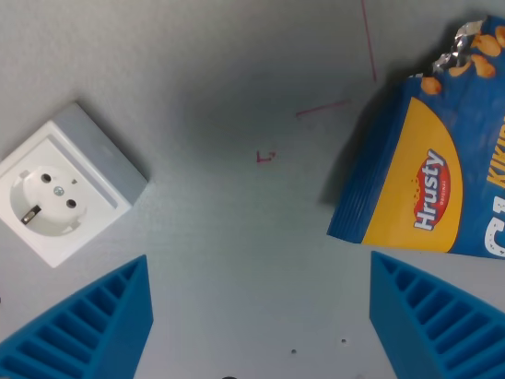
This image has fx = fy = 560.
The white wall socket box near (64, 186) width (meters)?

0.074

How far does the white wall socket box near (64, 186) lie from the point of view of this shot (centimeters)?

31.3

